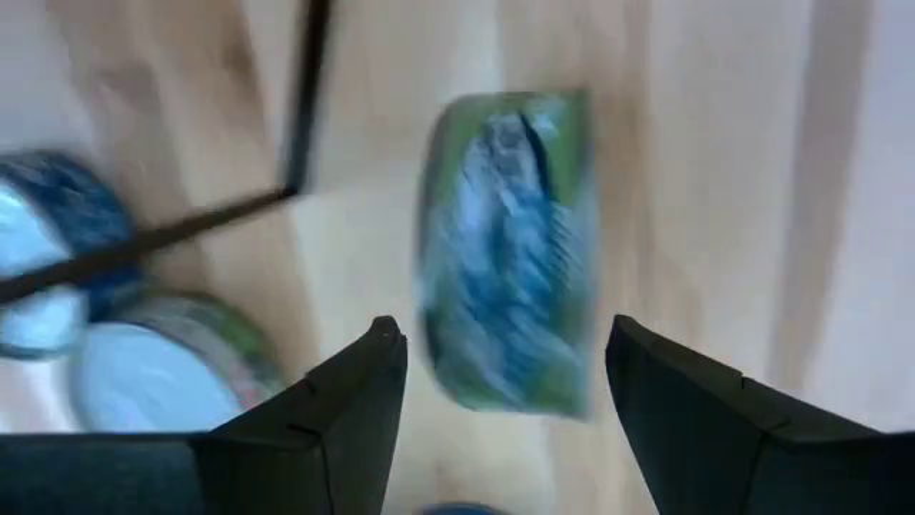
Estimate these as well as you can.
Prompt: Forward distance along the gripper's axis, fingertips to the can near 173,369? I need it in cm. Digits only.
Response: 6.7

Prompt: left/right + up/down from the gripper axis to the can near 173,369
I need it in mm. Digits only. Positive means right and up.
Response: [-130, -52]

